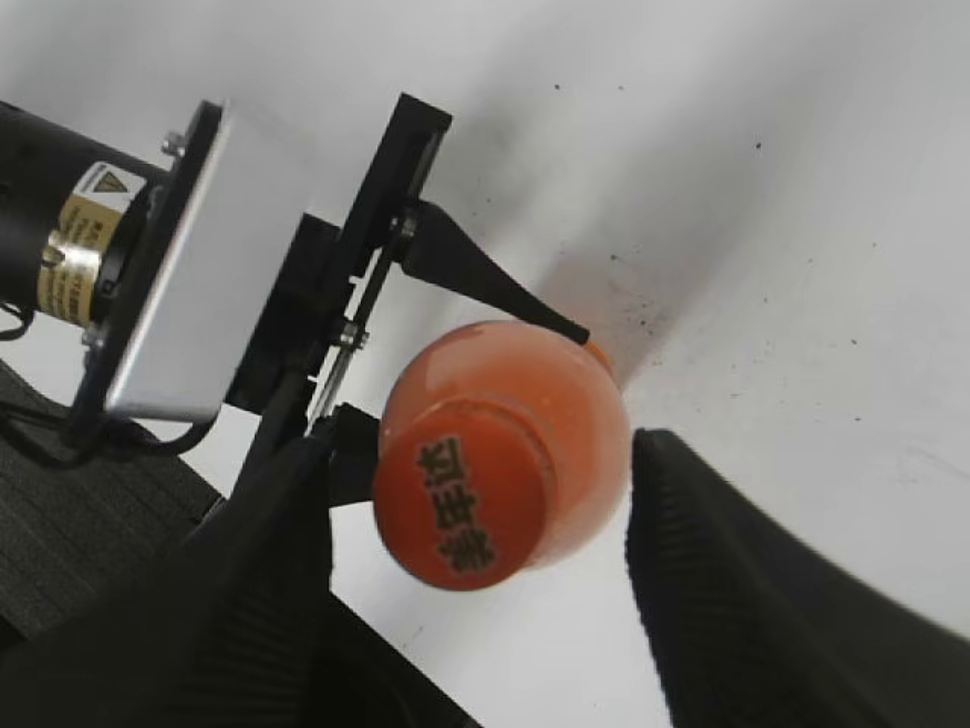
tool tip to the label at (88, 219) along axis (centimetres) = 11.2
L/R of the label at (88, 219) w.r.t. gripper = left
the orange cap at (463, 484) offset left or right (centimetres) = 0.3 to the left
